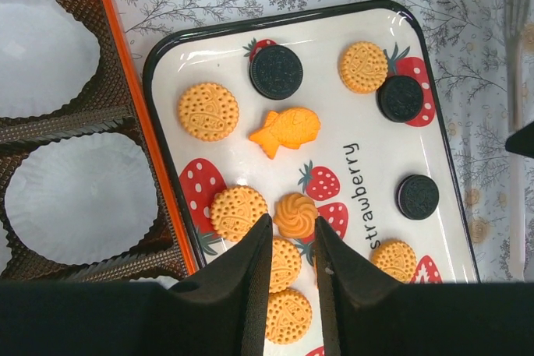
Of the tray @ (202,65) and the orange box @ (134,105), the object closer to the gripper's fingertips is the orange box.
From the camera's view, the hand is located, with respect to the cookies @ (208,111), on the right.
